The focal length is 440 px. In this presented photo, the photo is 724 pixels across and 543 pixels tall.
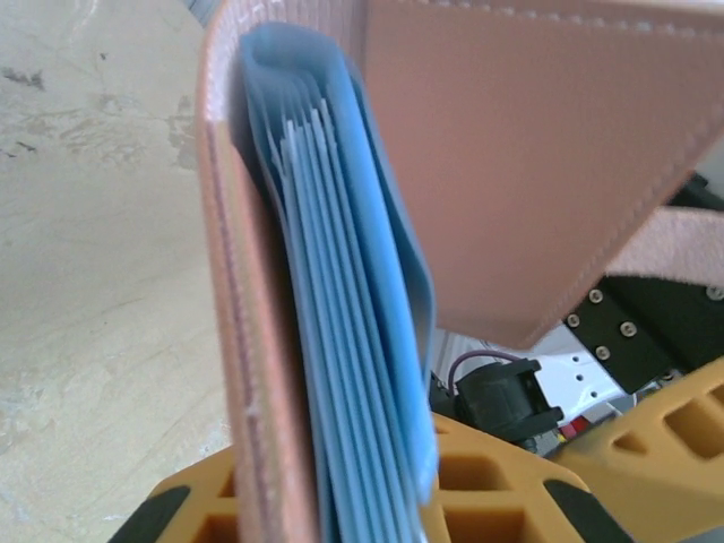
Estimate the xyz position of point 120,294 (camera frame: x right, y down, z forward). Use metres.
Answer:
(-0.175, 0.019, 0.324)

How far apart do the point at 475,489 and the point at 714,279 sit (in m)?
0.111

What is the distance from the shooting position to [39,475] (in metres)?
0.236

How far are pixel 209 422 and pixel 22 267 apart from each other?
16.3 cm

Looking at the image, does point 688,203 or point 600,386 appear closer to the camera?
point 688,203

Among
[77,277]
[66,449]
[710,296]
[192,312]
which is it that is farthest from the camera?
[192,312]

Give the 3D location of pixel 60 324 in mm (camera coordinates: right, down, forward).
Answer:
(-192, 36, 283)

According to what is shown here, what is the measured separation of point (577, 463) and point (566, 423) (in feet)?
1.158

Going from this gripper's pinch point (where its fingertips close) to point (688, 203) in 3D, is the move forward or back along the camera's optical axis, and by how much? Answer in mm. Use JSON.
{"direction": "forward", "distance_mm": 43}

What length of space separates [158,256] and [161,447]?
154 mm

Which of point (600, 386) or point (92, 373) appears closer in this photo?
point (92, 373)

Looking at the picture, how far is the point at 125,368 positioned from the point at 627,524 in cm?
29.8

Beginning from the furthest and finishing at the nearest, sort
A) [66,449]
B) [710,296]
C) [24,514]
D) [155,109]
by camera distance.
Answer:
[155,109], [66,449], [24,514], [710,296]

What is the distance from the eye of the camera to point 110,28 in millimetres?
468

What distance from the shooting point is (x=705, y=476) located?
0.087 m

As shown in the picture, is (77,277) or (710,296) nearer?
(710,296)

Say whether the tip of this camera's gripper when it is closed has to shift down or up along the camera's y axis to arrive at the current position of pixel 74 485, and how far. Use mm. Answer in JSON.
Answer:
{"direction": "down", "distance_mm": 88}

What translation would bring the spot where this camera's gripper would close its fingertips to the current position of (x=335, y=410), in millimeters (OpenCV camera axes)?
(-3, -19, -47)

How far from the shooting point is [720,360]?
0.328ft

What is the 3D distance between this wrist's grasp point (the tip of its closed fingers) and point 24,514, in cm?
23.4

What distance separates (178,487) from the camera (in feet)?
0.207

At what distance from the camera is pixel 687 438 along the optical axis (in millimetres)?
94

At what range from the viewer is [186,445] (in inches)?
11.92

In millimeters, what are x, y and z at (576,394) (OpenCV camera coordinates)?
(202, 116, 404)

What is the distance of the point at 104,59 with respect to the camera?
43.7 cm

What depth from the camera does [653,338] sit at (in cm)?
15.1

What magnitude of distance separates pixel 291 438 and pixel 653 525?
0.311 ft
